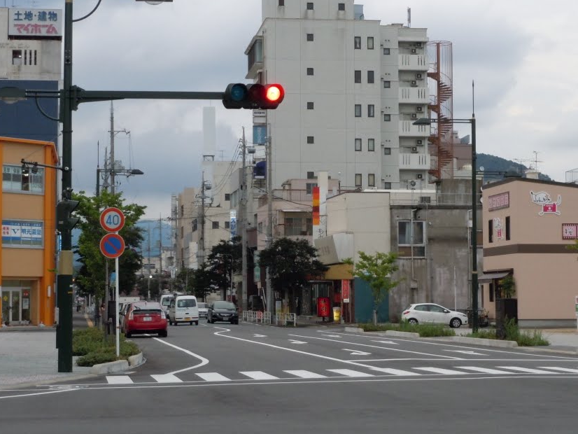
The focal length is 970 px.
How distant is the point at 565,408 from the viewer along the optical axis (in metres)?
14.1

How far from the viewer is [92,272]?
136ft

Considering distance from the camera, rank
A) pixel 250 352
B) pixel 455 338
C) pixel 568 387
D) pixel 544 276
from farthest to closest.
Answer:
pixel 544 276 → pixel 455 338 → pixel 250 352 → pixel 568 387

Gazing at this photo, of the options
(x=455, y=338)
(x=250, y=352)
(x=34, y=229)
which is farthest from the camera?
(x=34, y=229)

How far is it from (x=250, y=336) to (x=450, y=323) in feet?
54.0

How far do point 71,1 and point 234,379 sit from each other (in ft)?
29.6

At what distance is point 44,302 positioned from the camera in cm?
6467

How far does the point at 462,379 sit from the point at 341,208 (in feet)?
173

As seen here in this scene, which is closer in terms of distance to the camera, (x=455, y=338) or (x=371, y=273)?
(x=455, y=338)

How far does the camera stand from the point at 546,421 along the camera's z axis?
41.4ft

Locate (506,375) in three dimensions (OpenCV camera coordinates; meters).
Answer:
(4.61, 3.36, 20.51)

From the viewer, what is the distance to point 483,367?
2323 centimetres

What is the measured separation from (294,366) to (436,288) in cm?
4687

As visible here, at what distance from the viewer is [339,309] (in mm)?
68792

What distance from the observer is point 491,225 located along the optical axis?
5745 cm

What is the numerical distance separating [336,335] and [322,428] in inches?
1382

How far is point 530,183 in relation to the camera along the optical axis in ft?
175

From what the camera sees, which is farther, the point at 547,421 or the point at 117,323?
the point at 117,323

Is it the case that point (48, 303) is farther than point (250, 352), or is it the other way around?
point (48, 303)

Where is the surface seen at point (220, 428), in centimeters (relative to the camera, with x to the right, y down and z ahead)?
(-87, 266, 1226)

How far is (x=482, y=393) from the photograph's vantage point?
16345 millimetres

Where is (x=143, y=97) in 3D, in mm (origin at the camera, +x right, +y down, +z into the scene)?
(-2963, -2435, 19787)

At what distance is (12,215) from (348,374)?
147 feet
